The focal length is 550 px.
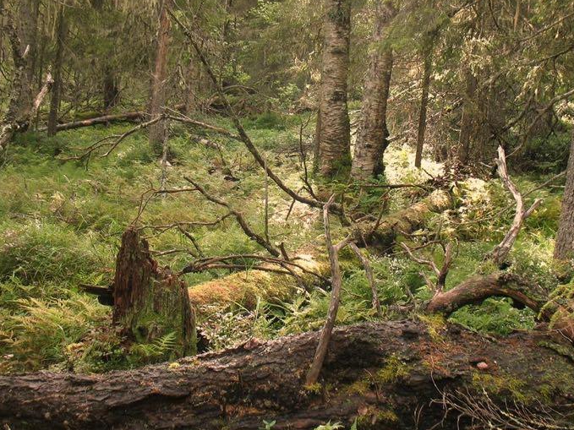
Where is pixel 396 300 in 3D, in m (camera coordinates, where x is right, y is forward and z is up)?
(1.16, 5.89, -0.91)

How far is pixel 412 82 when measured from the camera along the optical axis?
44.6 feet

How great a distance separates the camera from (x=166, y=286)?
4781 mm

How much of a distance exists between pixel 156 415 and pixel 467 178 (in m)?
7.96

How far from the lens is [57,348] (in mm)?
4940

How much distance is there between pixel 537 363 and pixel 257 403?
197 centimetres

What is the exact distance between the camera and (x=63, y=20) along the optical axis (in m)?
15.2

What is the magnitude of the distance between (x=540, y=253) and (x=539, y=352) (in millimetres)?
3778

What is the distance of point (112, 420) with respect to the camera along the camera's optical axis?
3284 mm

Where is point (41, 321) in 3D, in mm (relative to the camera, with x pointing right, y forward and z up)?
(-2317, 5256, -1002)

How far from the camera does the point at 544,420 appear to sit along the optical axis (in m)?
3.50

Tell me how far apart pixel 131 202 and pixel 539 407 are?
25.3ft

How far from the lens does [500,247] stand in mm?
5231

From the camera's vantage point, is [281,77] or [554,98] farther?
[281,77]

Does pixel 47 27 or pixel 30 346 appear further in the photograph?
pixel 47 27

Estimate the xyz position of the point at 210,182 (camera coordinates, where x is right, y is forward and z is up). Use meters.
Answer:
(-1.57, 11.49, 0.68)

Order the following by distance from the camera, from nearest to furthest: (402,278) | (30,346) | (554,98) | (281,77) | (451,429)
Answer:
(451,429) < (30,346) < (402,278) < (554,98) < (281,77)

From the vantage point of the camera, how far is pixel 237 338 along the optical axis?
16.6 feet

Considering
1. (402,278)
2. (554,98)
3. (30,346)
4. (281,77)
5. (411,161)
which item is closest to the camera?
(30,346)

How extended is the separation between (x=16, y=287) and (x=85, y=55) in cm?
1168

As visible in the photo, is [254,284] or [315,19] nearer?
[254,284]

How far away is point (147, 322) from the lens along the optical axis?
4.74 metres

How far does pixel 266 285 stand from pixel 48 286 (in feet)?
8.19
